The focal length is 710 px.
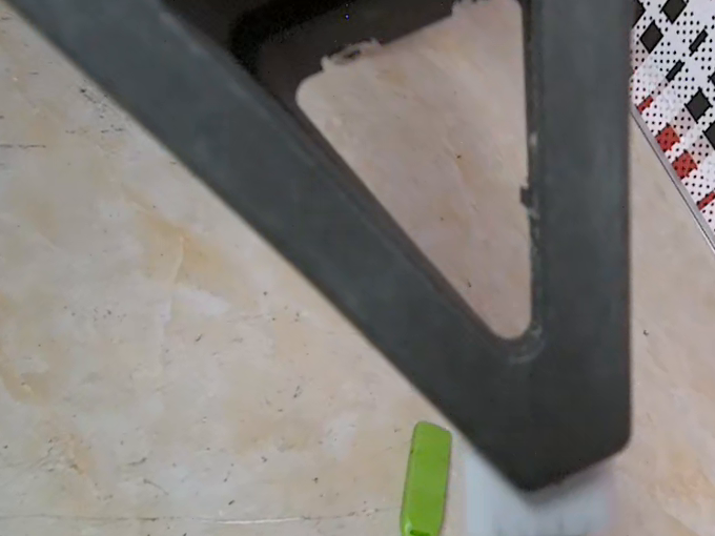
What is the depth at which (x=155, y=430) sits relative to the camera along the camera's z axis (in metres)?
0.330

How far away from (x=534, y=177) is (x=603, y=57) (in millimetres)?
13

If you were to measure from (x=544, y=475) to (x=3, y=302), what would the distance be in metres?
0.312

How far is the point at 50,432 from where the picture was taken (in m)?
0.318

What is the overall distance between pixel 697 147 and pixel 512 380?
24.56 inches

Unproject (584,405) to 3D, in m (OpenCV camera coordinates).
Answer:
(0.026, 0.014, 0.075)

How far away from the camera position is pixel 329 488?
13.30 inches

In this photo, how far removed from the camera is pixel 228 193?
76 mm

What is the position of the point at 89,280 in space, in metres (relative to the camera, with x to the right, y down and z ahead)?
(-0.114, 0.007, 0.360)

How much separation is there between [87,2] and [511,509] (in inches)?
2.60

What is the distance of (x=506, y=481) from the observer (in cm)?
7.8

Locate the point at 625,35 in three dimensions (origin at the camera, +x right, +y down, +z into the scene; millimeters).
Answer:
(27, -22, 69)

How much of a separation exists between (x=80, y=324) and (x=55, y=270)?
27 millimetres

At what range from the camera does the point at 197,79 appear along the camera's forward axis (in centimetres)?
7.4

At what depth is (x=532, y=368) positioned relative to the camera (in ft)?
0.248

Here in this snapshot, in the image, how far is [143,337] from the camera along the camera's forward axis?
0.352m

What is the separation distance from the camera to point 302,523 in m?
0.325

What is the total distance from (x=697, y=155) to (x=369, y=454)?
44.3 cm
